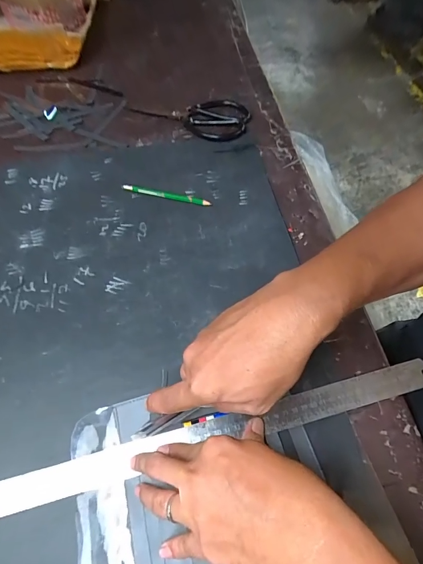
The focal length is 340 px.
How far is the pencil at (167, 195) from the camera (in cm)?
49.7
